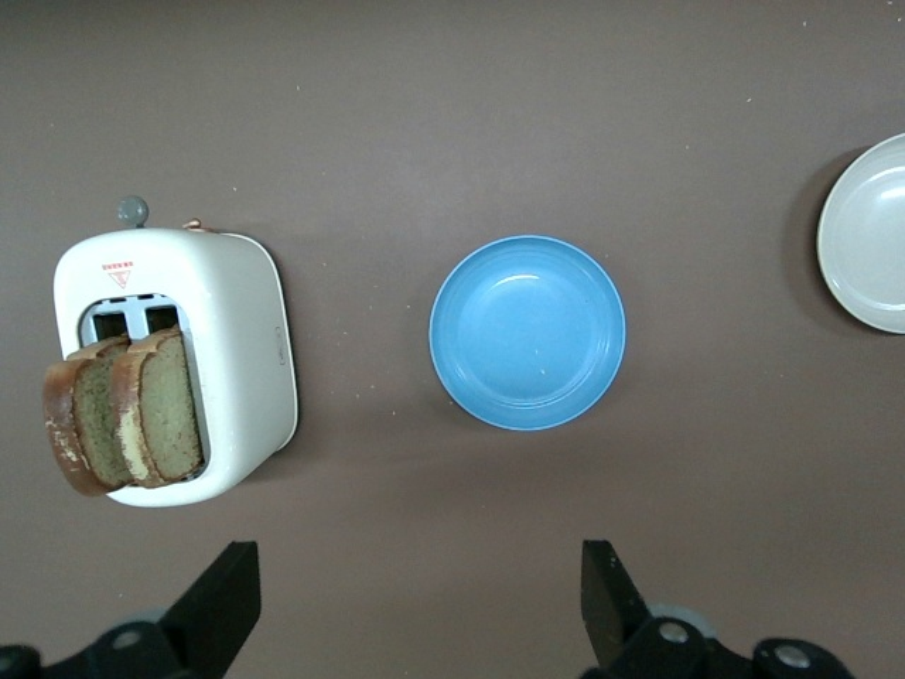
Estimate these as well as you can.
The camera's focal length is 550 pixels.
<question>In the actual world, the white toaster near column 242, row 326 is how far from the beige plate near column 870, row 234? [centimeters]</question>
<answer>The estimated distance from the beige plate near column 870, row 234 to the white toaster near column 242, row 326 is 60.9 centimeters.</answer>
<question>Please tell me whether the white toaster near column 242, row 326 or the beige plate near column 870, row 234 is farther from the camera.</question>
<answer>Between the white toaster near column 242, row 326 and the beige plate near column 870, row 234, the object deeper in the scene is the beige plate.</answer>
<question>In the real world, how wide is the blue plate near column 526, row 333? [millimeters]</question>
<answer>In reality, the blue plate near column 526, row 333 is 200 millimeters wide.</answer>
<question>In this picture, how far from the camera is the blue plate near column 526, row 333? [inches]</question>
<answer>From the viewpoint of this photo, the blue plate near column 526, row 333 is 22.4 inches away.</answer>
